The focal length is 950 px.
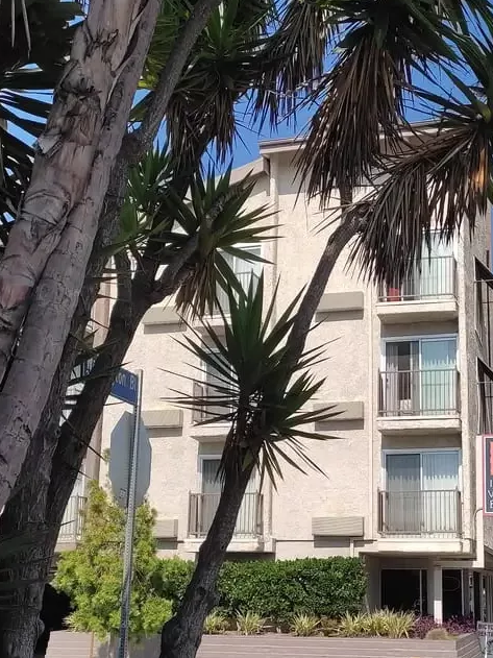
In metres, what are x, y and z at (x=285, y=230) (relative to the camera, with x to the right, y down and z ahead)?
(1.07, -2.66, 26.09)

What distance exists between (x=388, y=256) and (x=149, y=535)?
44.8 ft

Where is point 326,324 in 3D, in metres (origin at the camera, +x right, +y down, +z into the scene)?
(2.18, -0.10, 25.54)

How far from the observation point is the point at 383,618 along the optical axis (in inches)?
769

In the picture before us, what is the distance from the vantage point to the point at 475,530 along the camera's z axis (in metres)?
23.0

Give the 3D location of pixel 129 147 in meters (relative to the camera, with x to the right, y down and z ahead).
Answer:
(-0.50, -0.78, 4.22)

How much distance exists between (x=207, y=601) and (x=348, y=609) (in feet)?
55.8

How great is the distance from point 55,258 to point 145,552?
16.3m

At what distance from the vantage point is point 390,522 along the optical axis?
76.7 ft

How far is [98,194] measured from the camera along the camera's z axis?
2.98 metres

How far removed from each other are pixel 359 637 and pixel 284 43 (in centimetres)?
1524

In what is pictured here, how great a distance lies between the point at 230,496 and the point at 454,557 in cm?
1972

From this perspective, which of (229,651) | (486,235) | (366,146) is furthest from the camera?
(486,235)

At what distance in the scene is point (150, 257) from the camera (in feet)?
18.8

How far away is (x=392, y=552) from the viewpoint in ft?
75.2

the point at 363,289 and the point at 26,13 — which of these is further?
the point at 363,289

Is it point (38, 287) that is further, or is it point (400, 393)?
point (400, 393)

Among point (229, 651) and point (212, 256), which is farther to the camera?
point (229, 651)

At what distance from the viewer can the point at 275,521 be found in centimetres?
2426

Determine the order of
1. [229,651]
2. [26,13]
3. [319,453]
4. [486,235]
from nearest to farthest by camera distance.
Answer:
1. [26,13]
2. [229,651]
3. [319,453]
4. [486,235]

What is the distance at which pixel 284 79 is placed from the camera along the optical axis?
261 inches

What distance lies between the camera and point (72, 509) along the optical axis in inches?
982

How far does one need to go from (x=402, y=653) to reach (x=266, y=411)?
14.7 meters
